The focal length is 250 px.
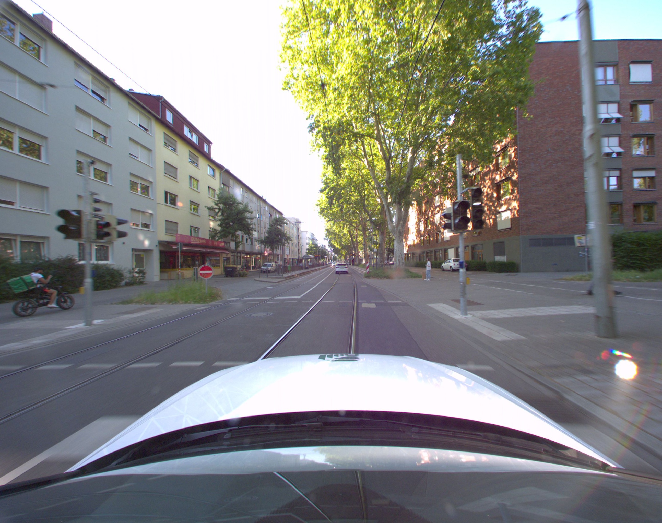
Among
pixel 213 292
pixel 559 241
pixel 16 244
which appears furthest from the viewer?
pixel 559 241

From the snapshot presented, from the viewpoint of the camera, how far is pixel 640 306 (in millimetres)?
6754

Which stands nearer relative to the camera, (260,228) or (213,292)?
(213,292)

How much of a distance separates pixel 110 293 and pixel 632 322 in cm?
2154

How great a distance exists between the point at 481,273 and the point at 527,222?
233 inches

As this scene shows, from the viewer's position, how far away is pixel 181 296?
1115 cm

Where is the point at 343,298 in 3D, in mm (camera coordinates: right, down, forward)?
(332, 1593, 10270)

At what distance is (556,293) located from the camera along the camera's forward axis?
32.0 ft

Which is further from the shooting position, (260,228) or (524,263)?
(260,228)

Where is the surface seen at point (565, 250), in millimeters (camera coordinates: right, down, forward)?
(20643, -848, 22282)

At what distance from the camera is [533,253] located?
22.3m

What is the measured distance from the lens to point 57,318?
7.84 metres

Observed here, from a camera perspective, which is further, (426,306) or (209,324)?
(426,306)

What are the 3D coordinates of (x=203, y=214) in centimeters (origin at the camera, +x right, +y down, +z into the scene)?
(-1618, -546, 3038)

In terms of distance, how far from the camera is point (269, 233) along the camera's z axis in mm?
46174

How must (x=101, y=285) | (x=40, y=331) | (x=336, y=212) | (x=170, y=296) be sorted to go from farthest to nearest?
1. (x=336, y=212)
2. (x=101, y=285)
3. (x=170, y=296)
4. (x=40, y=331)

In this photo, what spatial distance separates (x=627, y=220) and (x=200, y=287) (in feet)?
113

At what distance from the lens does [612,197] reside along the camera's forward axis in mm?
22200

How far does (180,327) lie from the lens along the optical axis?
620 cm

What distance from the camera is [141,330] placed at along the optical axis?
19.8ft

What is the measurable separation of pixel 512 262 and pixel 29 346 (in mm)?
28207

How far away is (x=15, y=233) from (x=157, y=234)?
10.0 m

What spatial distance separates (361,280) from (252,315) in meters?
13.7
